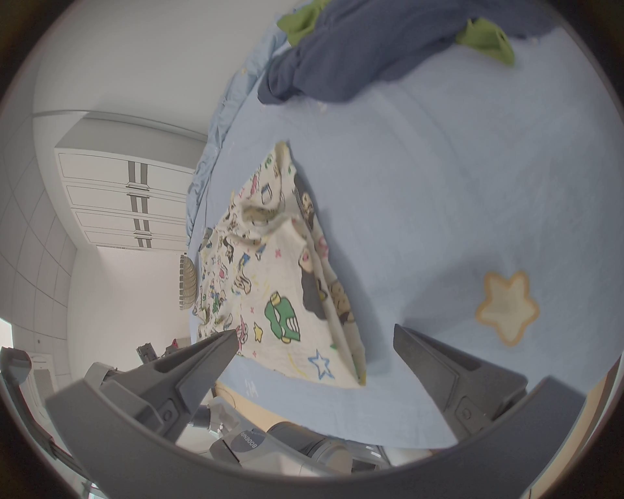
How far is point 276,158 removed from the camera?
0.677 feet

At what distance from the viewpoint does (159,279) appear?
1.990 meters

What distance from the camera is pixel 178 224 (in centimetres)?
168.9

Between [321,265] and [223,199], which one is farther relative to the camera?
[223,199]

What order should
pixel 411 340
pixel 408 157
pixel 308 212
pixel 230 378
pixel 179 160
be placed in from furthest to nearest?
pixel 179 160 → pixel 230 378 → pixel 308 212 → pixel 408 157 → pixel 411 340

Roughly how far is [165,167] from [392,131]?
1720mm

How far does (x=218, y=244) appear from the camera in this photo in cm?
38.7

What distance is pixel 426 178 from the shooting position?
8.4 cm

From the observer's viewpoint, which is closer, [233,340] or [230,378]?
[233,340]

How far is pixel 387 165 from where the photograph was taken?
104 mm

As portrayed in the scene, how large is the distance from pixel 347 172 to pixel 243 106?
0.659 m

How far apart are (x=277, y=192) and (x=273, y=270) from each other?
0.104 metres

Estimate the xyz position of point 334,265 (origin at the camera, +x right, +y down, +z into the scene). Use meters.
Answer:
(0.018, 0.012, 0.131)

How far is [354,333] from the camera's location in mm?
105

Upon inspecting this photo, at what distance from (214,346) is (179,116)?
206.1 cm

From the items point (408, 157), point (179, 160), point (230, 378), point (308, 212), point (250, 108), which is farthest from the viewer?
point (179, 160)

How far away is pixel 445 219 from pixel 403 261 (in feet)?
0.110

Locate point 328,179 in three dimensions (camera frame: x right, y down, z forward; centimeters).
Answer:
(1.5, -6.3, 14.4)

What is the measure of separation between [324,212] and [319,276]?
0.189 ft

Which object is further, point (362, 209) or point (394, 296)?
point (362, 209)

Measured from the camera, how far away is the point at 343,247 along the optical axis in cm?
12.7

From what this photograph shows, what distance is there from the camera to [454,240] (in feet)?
0.237

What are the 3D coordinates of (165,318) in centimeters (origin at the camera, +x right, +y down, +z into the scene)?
(-238.1, 112.2, 211.8)
